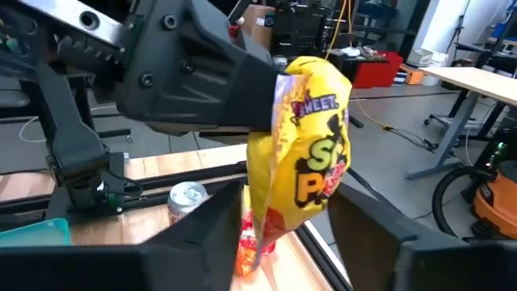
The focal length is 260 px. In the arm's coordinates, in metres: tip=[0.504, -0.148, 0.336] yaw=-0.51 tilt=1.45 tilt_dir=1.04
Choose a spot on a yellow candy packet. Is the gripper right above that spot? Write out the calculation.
Yellow candy packet: at (311, 138)
Going straight down, the gripper lands at: (288, 190)
Gap right in the picture ≈ 0.001 m
Gap up in the picture ≈ -0.014 m (as if seen from straight overhead; perspective puts the point's pixel above the landing spot)
Picture right, in the arm's axes = (cos(yaw), sin(yaw)) = (cos(-0.51), sin(-0.51)) = (0.873, -0.488)
Picture up, in the arm's axes = (-sin(yaw), cos(yaw)) = (0.488, 0.873)
Move = gap right × picture right + gap up × picture up = 0.001 × (0.873, -0.488) + (-0.014) × (0.488, 0.873) = (-0.006, -0.013) m
Target = tip + move = (0.504, -0.148) + (-0.006, -0.013) = (0.498, -0.161) m
Distance to move = √((-0.006)² + (-0.013)²) = 0.014 m
Lined up (within 0.02 m)? 0.014 < 0.02, so yes
